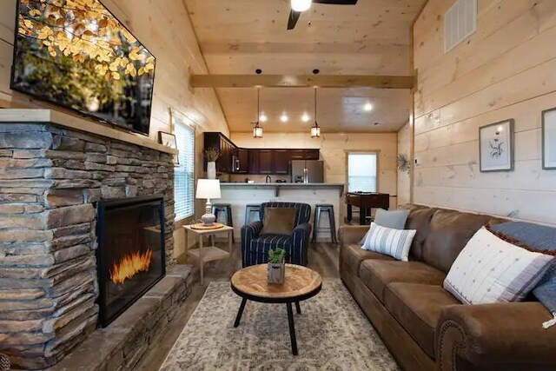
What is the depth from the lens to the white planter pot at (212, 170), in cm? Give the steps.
Edge pixels: (211, 161), (211, 179)
True size across the line of sight ≈ 31.5 cm
Size in the image = 179 − 161 = 18 px
Focal length ≈ 300 px
Distance = focal length × true size ÷ size in the image = 300 × 31.5 ÷ 18 = 525.0 cm
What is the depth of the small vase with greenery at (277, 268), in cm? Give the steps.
Edge pixels: (276, 248), (275, 284)
True size across the line of sight ≈ 27.8 cm
Size in the image = √((276 − 275)² + (284 − 248)²) = 36 px
Distance = focal length × true size ÷ size in the image = 300 × 27.8 ÷ 36 = 231.7 cm
